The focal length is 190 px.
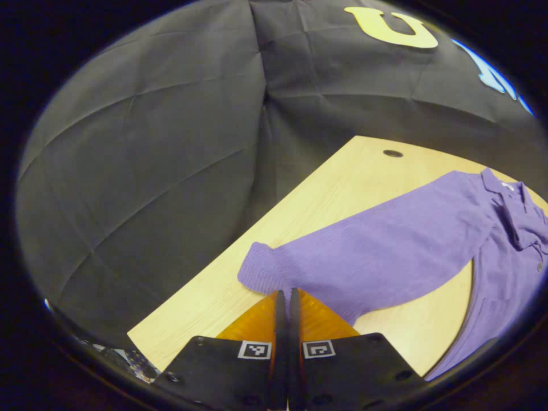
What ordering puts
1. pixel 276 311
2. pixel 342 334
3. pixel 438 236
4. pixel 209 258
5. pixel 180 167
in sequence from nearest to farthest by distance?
pixel 342 334, pixel 276 311, pixel 438 236, pixel 180 167, pixel 209 258

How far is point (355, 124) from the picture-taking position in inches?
24.15

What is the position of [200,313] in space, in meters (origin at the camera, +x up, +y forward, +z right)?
(-0.122, 0.143, -0.077)

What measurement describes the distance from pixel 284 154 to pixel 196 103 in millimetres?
577

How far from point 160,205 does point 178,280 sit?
0.371m

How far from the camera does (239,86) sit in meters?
0.636

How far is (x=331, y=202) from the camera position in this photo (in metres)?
0.271

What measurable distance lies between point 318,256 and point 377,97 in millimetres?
675

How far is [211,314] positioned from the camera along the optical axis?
14.1cm

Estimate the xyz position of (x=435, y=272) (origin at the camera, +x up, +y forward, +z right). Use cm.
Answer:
(-8.4, 13.0, 17.8)

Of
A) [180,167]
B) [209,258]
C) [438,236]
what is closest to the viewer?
[438,236]

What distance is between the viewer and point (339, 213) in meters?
0.247

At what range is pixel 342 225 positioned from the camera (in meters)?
0.217

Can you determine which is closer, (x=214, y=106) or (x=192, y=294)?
(x=192, y=294)

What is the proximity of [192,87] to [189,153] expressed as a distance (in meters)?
0.296

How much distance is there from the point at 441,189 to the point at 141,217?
0.806m

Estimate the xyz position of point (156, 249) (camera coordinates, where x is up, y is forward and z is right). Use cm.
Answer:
(-17.6, 54.5, -42.8)

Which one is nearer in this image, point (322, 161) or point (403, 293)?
point (403, 293)

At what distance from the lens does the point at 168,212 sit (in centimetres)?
57.4

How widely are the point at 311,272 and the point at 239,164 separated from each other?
0.709 metres

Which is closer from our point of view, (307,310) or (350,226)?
(307,310)

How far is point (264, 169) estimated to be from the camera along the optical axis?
936 mm

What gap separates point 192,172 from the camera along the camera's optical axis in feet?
2.034
